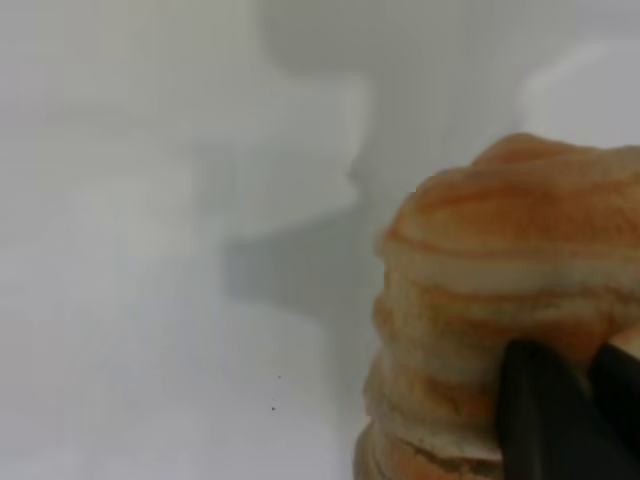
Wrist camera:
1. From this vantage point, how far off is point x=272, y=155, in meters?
0.214
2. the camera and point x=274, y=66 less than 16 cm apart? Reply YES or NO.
NO
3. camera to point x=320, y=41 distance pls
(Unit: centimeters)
20.2
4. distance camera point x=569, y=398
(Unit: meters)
0.104
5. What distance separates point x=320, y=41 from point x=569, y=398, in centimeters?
14.2
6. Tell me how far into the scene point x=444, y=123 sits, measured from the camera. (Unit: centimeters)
20.6
